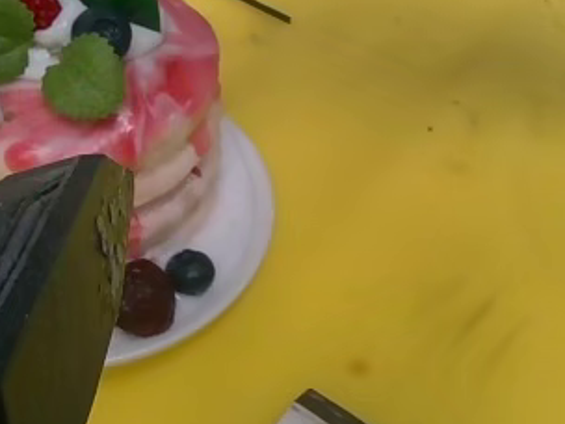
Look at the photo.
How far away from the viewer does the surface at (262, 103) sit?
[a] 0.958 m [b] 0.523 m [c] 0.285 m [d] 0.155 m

c

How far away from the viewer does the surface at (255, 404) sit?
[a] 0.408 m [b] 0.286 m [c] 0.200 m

c

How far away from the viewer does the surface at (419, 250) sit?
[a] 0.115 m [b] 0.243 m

b

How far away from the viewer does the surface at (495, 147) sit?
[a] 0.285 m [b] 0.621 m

a

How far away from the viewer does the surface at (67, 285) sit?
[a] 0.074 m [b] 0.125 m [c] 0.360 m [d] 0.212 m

a

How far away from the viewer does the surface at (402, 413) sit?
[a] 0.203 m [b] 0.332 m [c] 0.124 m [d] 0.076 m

a

